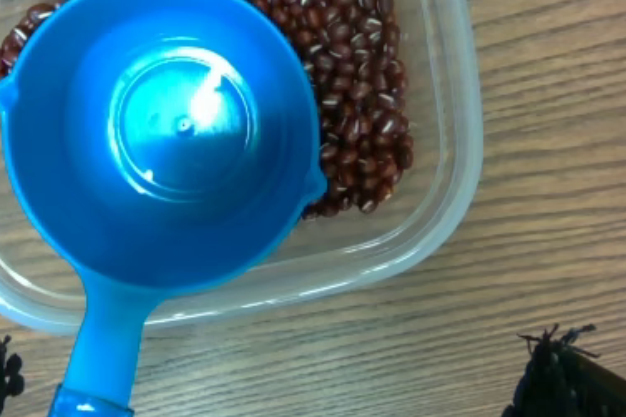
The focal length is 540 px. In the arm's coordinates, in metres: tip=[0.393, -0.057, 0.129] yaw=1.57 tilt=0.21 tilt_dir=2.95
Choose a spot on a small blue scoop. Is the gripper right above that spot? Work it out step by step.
Small blue scoop: pixel (155, 98)
Spot straight below the gripper: (258, 249)
Offset right in the image ≈ -0.034 m
Offset up in the image ≈ 0.039 m
Image right, in the arm's axes = (cos(yaw), sin(yaw)) = (cos(1.57), sin(1.57)) = (0.001, 1.000)
Image up, in the arm's axes = (-sin(yaw), cos(yaw)) = (-1.000, 0.001)
Move = offset right × image right + offset up × image up = -0.034 × (0.001, 1.000) + 0.039 × (-1.000, 0.001) = (-0.039, -0.034) m
Target = tip + move = (0.393, -0.057) + (-0.039, -0.034) = (0.354, -0.091) m
Length of the move = √((-0.039)² + (-0.034)²) = 0.052 m
Lined up (within 0.02 m)? 0.052 ≥ 0.02, so no
